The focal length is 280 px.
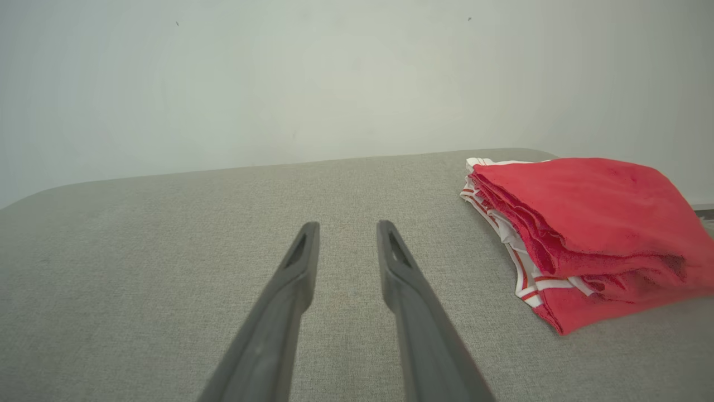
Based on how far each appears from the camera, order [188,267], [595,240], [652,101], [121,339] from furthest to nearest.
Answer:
[652,101] > [188,267] > [121,339] > [595,240]

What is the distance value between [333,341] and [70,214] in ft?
1.47

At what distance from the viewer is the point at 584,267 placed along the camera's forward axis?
0.638 feet

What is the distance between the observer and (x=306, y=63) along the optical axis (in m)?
0.56

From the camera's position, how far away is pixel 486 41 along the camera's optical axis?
1.756 ft

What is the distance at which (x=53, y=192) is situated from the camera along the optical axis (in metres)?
0.47

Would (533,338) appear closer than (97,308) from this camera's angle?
Yes

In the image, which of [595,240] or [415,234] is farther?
[415,234]

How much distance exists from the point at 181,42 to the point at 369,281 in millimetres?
626

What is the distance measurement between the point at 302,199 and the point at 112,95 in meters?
0.58

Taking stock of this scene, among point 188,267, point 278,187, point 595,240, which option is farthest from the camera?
point 278,187

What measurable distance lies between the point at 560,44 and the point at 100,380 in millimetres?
851

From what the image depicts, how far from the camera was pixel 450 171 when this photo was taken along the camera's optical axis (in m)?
0.41

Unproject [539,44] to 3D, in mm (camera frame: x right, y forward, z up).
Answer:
(371, 536, 359)

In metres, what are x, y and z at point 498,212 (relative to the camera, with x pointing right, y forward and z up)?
(0.147, 0.281, 0.009)

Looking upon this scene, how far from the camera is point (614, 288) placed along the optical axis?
19.6 cm

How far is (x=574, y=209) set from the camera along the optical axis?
211 millimetres

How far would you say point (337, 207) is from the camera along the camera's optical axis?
33.9 centimetres

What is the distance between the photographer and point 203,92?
0.59 m

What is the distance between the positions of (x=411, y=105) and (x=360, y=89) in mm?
119

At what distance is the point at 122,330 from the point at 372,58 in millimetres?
588

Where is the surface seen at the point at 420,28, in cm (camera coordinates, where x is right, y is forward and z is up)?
(12.4, 52.5, 37.7)

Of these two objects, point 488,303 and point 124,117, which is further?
point 124,117
